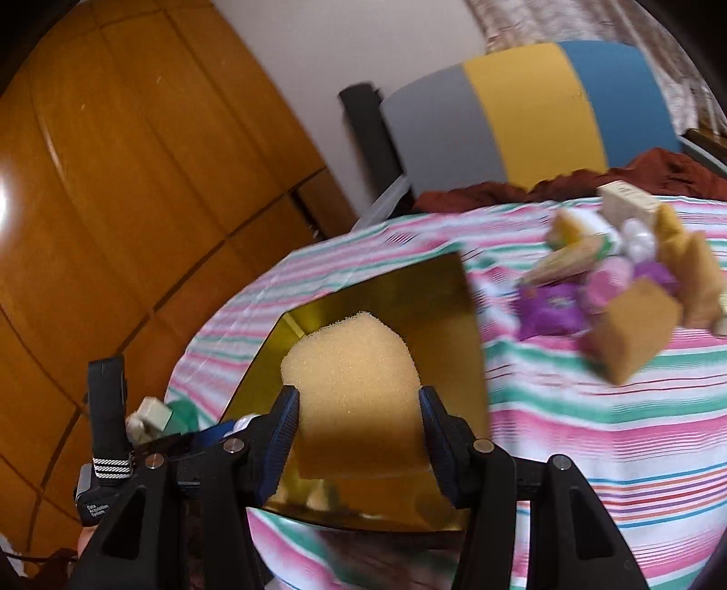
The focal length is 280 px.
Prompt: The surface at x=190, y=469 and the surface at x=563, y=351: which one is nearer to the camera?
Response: the surface at x=190, y=469

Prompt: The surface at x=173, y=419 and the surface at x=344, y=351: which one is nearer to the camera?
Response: the surface at x=344, y=351

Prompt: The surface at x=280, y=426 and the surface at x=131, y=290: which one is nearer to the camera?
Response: the surface at x=280, y=426

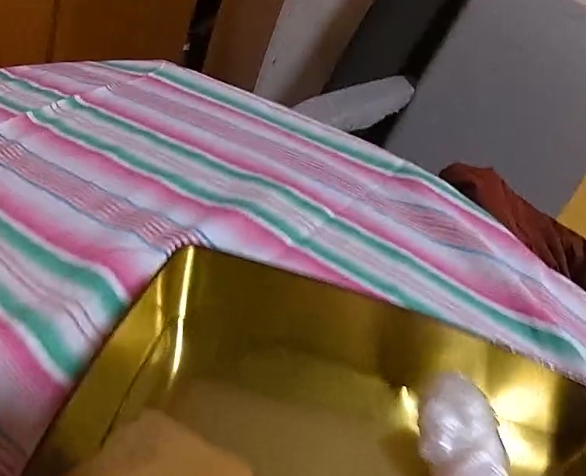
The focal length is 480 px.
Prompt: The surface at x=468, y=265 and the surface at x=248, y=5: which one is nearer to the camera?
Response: the surface at x=468, y=265

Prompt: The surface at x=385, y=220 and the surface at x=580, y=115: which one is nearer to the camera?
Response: the surface at x=385, y=220

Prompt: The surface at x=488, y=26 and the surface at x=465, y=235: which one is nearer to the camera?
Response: the surface at x=465, y=235

